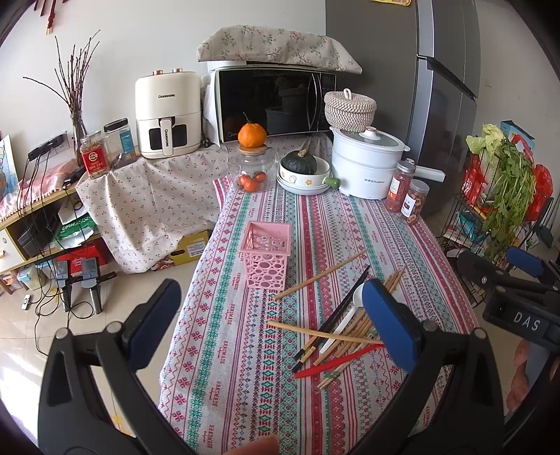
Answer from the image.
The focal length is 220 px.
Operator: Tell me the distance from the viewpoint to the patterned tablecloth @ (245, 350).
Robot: ~11.0 inches
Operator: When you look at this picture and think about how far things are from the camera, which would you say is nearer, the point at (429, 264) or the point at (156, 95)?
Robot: the point at (429, 264)
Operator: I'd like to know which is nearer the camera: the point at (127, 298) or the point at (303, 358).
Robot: the point at (303, 358)
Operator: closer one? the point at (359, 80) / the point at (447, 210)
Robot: the point at (359, 80)
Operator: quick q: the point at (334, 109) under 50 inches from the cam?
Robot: yes
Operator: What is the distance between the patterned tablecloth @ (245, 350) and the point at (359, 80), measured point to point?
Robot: ~40.5 inches
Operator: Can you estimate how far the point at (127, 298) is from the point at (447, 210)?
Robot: ~74.3 inches
